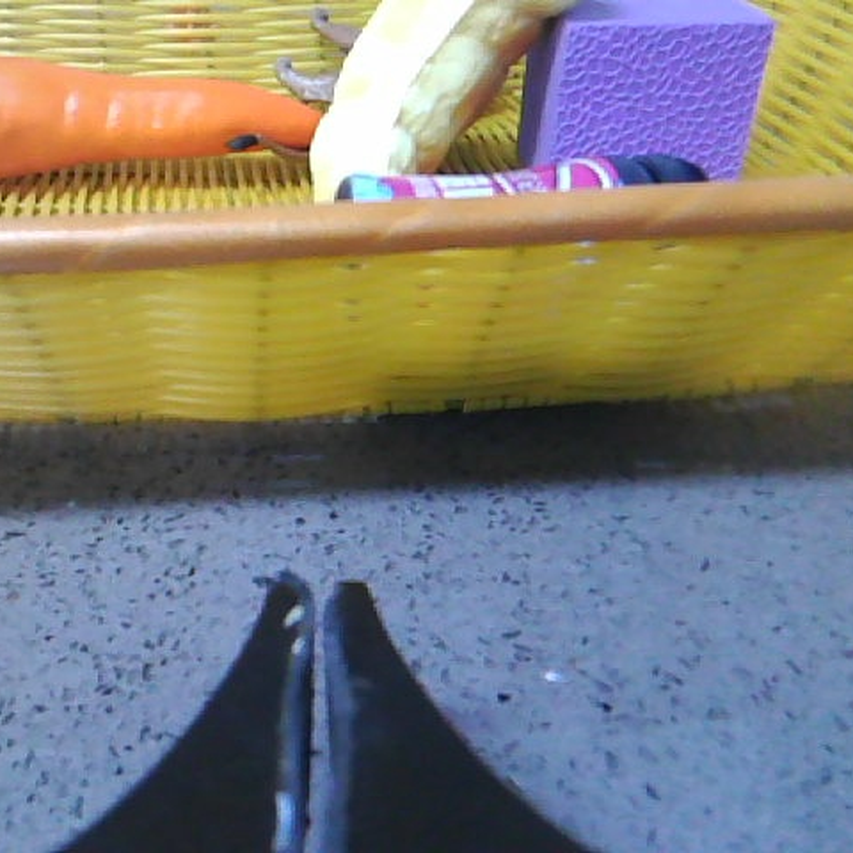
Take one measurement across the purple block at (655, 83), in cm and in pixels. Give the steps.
Physical size ≈ 7.0 cm
Edge pixels: (527, 74), (759, 91)
Size in the image = √((759 − 527)² + (91 − 74)²) = 233 px
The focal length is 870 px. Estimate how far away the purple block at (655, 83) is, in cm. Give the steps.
Depth = focal length × physical size / size in the image = 870 × 7.0 / 233 = 26.1 cm
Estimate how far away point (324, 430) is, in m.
0.210
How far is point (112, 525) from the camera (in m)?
0.184
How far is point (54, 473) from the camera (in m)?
0.197
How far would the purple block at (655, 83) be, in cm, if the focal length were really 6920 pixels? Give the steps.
Depth = focal length × physical size / size in the image = 6920 × 7.0 / 233 = 207.9 cm
